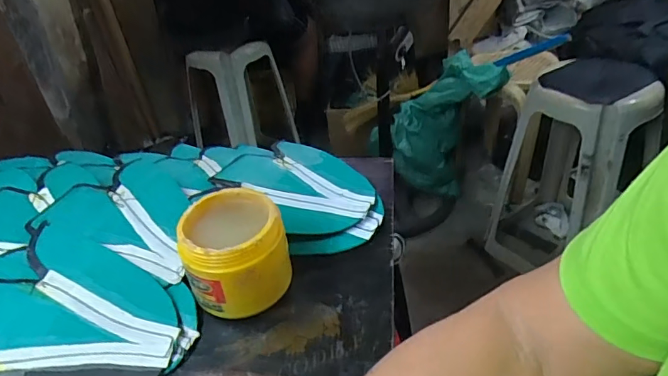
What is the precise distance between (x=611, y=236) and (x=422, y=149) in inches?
51.69

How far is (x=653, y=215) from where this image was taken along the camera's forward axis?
230 mm

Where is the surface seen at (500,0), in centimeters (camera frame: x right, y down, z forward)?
(56.3, -63.1, 162.0)

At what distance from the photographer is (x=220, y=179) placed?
1.863ft

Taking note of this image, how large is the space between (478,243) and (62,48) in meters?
1.923

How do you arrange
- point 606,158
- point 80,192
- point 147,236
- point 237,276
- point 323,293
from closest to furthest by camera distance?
point 237,276, point 323,293, point 147,236, point 80,192, point 606,158

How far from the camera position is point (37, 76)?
6.247ft

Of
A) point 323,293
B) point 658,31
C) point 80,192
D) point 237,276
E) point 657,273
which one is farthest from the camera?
point 658,31

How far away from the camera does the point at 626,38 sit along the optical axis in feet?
4.425

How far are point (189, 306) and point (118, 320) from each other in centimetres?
6.2

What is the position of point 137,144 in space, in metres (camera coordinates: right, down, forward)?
(-0.927, -0.203, 2.260)

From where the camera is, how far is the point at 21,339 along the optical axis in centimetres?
41.0

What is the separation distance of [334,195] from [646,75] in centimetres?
90.8

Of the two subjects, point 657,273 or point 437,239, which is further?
point 437,239

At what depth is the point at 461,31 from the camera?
1.677 m

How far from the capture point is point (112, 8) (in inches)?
88.27

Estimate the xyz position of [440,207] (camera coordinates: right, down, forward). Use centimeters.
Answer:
(35.8, 6.7, 161.5)

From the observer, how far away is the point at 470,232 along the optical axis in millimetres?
1561

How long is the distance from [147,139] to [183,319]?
203.0 cm

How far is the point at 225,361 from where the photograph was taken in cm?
40.4

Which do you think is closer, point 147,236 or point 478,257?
point 147,236

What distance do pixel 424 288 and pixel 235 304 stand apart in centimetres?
104.6

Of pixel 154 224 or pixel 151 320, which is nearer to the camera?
pixel 151 320
